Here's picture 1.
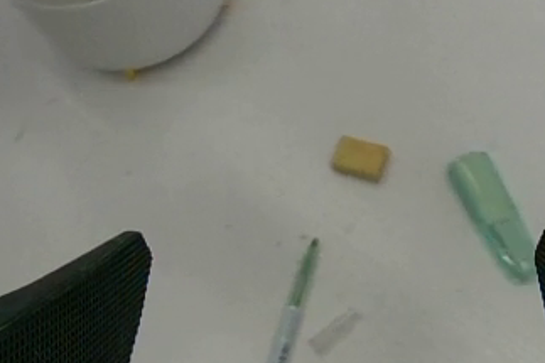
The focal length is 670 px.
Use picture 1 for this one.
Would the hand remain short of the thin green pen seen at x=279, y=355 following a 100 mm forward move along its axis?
nope
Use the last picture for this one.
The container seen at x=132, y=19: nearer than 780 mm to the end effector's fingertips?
yep
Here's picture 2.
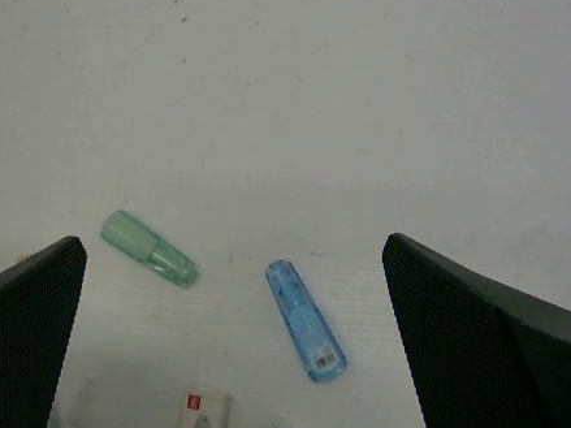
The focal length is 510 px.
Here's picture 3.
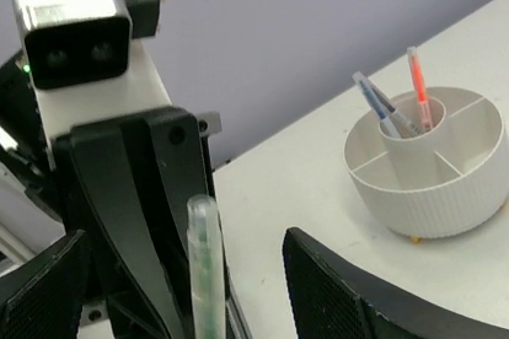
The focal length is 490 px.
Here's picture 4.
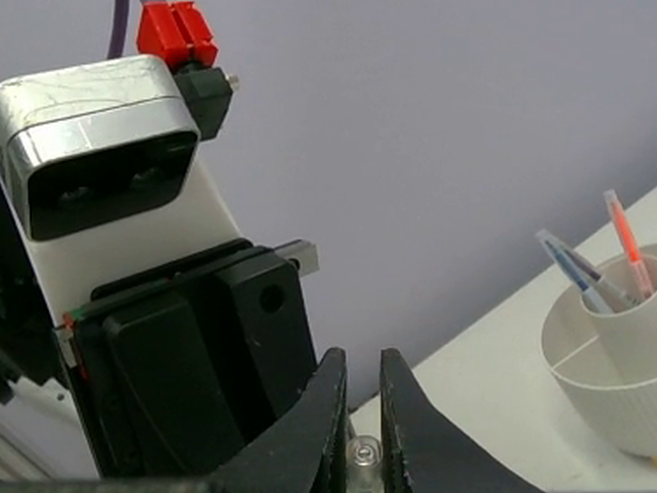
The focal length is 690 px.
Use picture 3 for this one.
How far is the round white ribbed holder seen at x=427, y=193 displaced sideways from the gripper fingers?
right 212 mm
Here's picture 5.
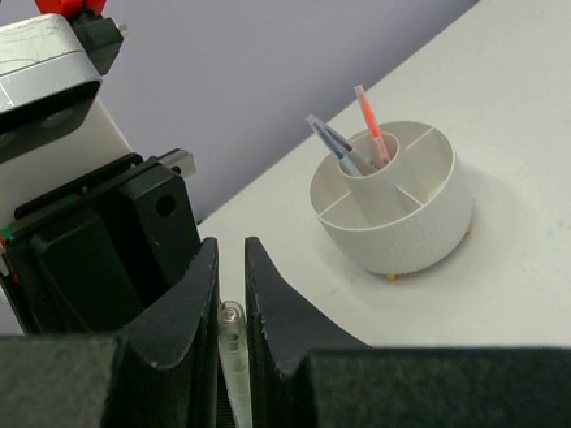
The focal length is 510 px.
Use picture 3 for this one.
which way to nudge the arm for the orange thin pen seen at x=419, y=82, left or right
right
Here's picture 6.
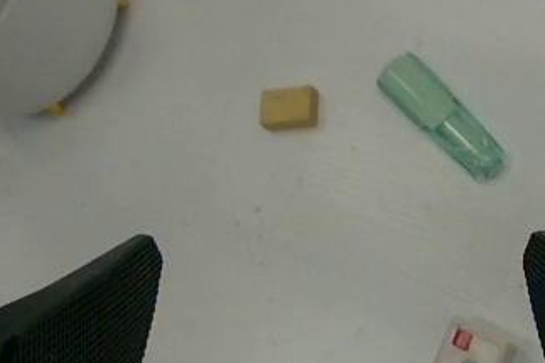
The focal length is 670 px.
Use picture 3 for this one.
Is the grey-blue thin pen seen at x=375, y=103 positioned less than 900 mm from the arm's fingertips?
yep
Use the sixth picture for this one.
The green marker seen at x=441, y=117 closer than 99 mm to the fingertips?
nope
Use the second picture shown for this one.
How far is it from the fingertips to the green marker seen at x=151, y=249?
approx. 246 mm
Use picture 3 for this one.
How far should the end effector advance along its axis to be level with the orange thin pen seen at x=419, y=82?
approx. 280 mm
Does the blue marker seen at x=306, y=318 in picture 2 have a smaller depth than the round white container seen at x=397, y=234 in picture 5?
yep
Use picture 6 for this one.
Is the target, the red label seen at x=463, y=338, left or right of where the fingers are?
right
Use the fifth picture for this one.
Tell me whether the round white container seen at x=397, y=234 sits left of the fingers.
nope
